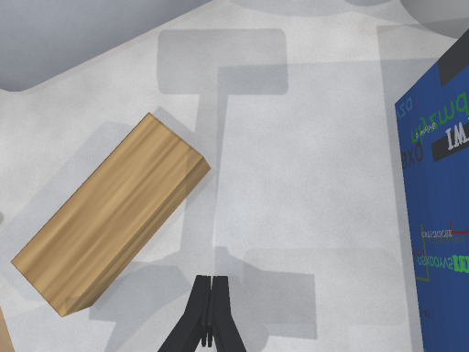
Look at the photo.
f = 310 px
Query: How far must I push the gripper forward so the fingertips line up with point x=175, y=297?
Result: 1.1 cm.
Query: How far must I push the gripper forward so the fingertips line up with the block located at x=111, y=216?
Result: 1.3 cm.
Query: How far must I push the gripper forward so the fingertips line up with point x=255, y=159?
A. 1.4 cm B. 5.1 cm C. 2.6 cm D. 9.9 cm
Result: B. 5.1 cm
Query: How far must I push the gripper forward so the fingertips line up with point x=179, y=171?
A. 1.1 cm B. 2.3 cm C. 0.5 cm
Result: B. 2.3 cm
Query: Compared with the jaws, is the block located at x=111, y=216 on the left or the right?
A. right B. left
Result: B. left
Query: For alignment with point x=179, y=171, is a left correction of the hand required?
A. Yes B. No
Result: A. Yes
